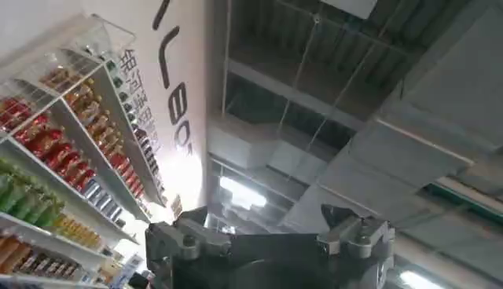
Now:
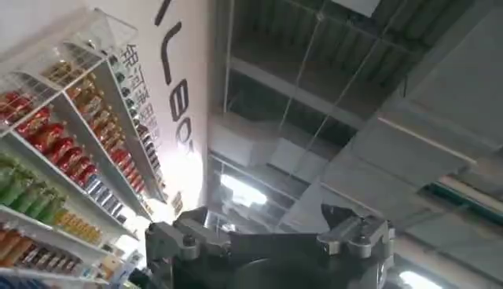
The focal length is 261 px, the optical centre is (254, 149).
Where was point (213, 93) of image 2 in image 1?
[211, 95]
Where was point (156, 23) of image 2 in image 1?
[154, 27]
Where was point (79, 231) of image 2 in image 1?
[78, 236]
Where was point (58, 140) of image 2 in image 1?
[56, 145]
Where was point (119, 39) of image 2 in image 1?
[117, 44]
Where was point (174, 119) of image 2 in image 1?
[173, 122]
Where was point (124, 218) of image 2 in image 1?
[123, 222]
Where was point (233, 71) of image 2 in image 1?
[231, 74]
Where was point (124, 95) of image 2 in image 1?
[122, 100]
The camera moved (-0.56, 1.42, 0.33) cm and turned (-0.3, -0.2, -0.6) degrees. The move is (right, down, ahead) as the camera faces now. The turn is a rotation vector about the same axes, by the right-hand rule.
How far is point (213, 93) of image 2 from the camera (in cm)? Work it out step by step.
Same point in image 1: (211, 95)
Lens distortion: small
Without the rotation = (211, 95) rotated by (0.3, 0.2, 0.6) degrees = (212, 93)
Disparity in x = 212 - 213 = -1 px, too small to triangulate
Estimated depth ≈ 484.3 cm
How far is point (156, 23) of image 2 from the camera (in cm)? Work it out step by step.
Same point in image 1: (154, 27)
Lens distortion: small
Without the rotation = (154, 27) rotated by (0.3, 0.2, 0.6) degrees = (156, 24)
Disparity in y = 24 - 23 = 1 px, too small to triangulate
Estimated depth ≈ 244.9 cm
